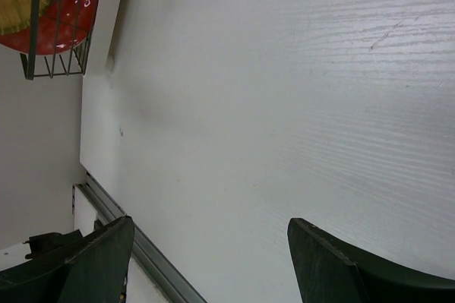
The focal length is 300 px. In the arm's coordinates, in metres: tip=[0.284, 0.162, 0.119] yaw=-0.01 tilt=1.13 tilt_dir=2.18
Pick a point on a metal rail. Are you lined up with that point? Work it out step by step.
Metal rail: at (182, 293)
Where the gripper would land if lowered straight down: (333, 206)
Error right in the image ≈ -0.227 m
Error up in the image ≈ -0.139 m
Image right, in the arm's axes = (cos(yaw), sin(yaw)) = (cos(-0.01), sin(-0.01)) = (1.000, -0.010)
Image up, in the arm's axes = (-sin(yaw), cos(yaw)) = (0.010, 1.000)
Move = error right × image right + error up × image up = -0.227 × (1.000, -0.010) + (-0.139) × (0.010, 1.000) = (-0.228, -0.137) m
Target = tip + move = (0.284, 0.162) + (-0.228, -0.137) = (0.056, 0.025) m
Length of the move = √((-0.228)² + (-0.137)²) = 0.266 m
Lined up (within 0.02 m)? 0.266 ≥ 0.02, so no
